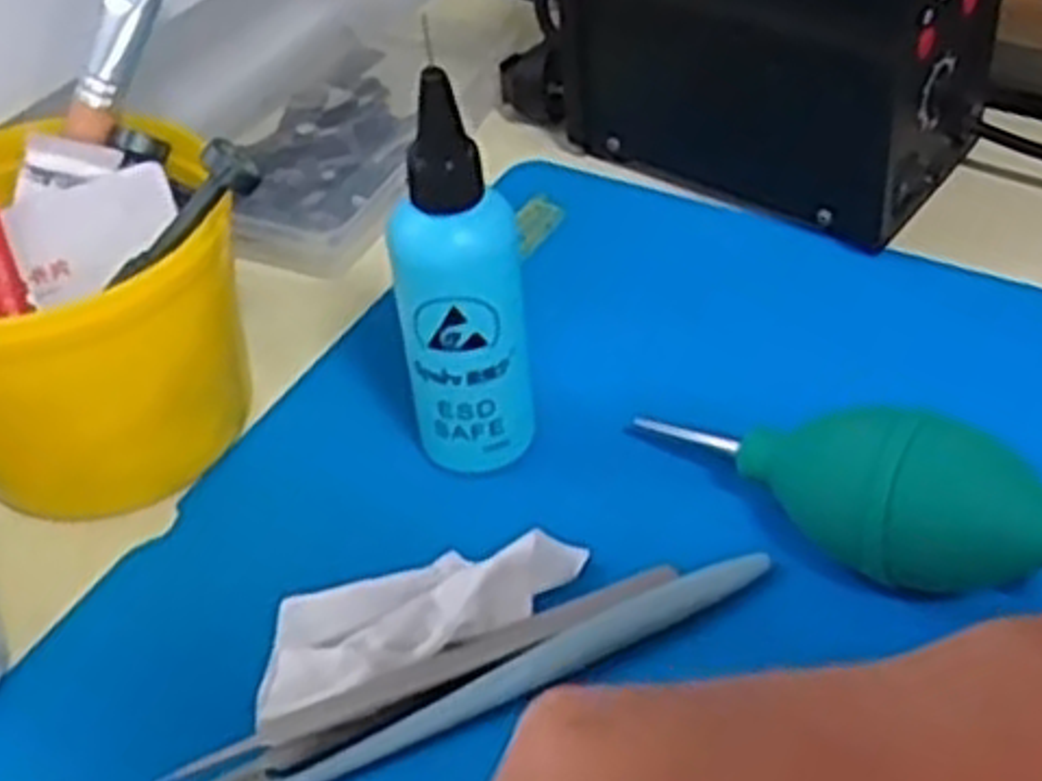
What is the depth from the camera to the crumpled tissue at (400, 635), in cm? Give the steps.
Edges: (259, 682), (587, 551)
Actual size across the view ≈ 10.3 cm
Size in the image = √((587 − 259)² + (682 − 551)²) = 353 px
Focal length ≈ 1340 px
Distance = focal length × actual size ÷ size in the image = 1340 × 10.3 ÷ 353 = 39.1 cm
